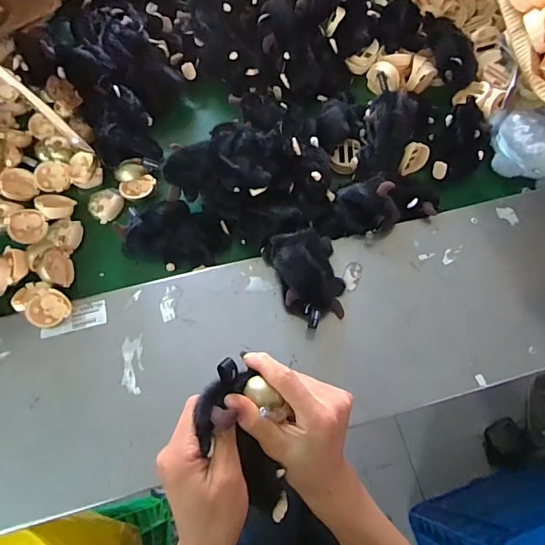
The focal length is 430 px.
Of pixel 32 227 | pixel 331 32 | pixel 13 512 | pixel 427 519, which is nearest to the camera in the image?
pixel 13 512

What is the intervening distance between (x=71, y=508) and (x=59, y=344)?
0.183 metres

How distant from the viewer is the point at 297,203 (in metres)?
0.596

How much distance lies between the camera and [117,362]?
0.538 metres

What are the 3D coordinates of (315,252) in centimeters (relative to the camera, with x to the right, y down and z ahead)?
(5.6, -2.6, 55.1)

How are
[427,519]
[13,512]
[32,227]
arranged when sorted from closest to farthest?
[13,512], [32,227], [427,519]

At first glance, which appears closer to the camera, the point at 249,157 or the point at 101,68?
the point at 249,157

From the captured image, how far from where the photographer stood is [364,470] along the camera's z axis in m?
1.138

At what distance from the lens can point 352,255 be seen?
1.928 ft

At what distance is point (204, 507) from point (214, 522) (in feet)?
0.047

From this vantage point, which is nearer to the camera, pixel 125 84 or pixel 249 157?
pixel 249 157

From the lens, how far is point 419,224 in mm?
600

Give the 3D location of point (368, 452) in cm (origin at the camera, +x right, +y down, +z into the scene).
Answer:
(25.6, 47.3, 115.1)

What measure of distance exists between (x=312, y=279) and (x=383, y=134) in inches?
9.31

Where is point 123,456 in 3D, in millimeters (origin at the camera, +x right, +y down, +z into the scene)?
(-165, 204, 502)

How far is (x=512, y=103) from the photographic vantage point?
0.723m

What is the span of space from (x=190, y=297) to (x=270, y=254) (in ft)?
0.386

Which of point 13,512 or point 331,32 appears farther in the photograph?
point 331,32

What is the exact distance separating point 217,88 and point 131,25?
6.10 inches

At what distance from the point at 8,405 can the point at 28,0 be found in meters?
0.639

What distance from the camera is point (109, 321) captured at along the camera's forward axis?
55.9 centimetres

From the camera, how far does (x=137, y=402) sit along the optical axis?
0.521 meters

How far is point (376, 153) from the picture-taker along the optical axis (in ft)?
1.953
